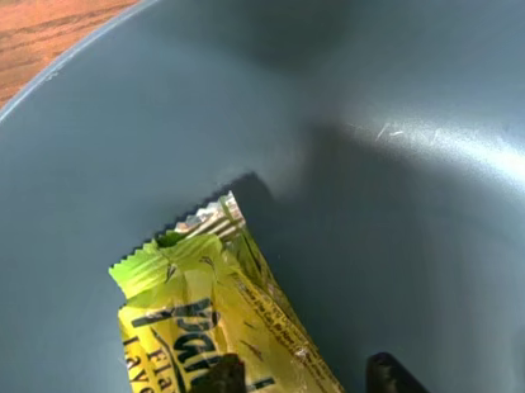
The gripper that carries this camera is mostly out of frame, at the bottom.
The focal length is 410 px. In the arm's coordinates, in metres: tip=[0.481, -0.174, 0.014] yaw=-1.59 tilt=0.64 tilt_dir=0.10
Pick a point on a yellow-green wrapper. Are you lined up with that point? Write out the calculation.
Yellow-green wrapper: at (231, 331)
Where the gripper would land if lowered vertically: (298, 374)
Error right in the image ≈ -0.014 m
Error up in the image ≈ 0.011 m
Image right, in the arm's axes = (cos(yaw), sin(yaw)) = (cos(-1.59), sin(-1.59)) = (-0.019, -1.000)
Image up, in the arm's axes = (-sin(yaw), cos(yaw)) = (1.000, -0.019)
Move = error right × image right + error up × image up = -0.014 × (-0.019, -1.000) + 0.011 × (1.000, -0.019) = (0.011, 0.014) m
Target = tip + move = (0.481, -0.174) + (0.011, 0.014) = (0.492, -0.160) m
Length of the move = √(0.011² + 0.014²) = 0.018 m
Lined up (within 0.02 m)? 0.018 < 0.02, so yes
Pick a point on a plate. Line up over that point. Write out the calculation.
Plate: at (466, 190)
Where the gripper would land if lowered vertically: (298, 374)
Error right in the image ≈ 0.042 m
Error up in the image ≈ 0.045 m
Image right, in the arm's axes = (cos(yaw), sin(yaw)) = (cos(-1.59), sin(-1.59)) = (-0.019, -1.000)
Image up, in the arm's axes = (-sin(yaw), cos(yaw)) = (1.000, -0.019)
Move = error right × image right + error up × image up = 0.042 × (-0.019, -1.000) + 0.045 × (1.000, -0.019) = (0.044, -0.043) m
Target = tip + move = (0.481, -0.174) + (0.044, -0.043) = (0.525, -0.217) m
Length of the move = √(0.044² + (-0.043)²) = 0.062 m
Already lined up (within 0.02 m)? 0.062 ≥ 0.02, so no
